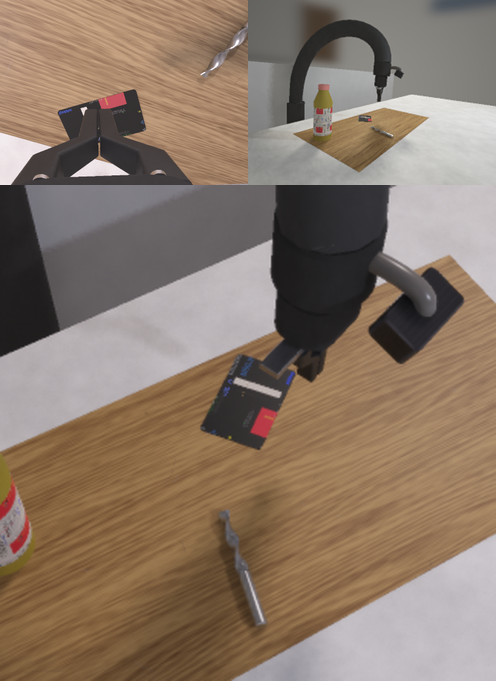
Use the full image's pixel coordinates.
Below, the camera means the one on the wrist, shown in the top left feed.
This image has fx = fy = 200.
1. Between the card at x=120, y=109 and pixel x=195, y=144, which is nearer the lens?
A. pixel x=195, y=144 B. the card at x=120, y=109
B. the card at x=120, y=109
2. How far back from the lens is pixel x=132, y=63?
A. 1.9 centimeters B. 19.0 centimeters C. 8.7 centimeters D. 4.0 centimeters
B. 19.0 centimeters
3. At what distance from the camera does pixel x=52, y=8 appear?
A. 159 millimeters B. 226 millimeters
A. 159 millimeters
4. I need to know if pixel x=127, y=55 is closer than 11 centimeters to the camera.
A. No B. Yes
A. No
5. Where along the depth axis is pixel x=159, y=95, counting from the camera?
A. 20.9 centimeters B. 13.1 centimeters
A. 20.9 centimeters
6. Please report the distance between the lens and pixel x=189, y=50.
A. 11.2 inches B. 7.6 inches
B. 7.6 inches
